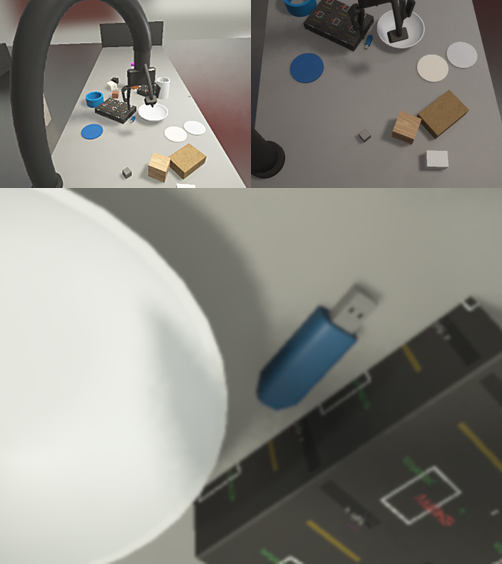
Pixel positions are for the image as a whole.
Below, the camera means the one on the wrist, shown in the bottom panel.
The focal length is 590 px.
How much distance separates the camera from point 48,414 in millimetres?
189

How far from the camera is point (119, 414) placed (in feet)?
0.616

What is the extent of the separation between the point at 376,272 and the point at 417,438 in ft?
0.166

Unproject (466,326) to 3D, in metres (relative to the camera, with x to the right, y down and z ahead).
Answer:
(0.064, -0.015, 0.178)

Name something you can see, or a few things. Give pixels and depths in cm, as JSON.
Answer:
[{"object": "box", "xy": [413, 523], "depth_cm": 20.1}, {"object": "plug", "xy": [313, 349], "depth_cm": 17.6}]

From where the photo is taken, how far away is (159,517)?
0.589 ft

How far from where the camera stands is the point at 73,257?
0.155 m

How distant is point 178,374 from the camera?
6.61 inches

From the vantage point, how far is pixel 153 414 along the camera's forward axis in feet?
0.595

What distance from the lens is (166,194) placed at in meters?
0.155

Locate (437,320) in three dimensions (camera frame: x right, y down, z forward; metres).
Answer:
(0.059, -0.018, 0.188)

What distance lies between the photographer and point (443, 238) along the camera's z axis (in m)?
0.173
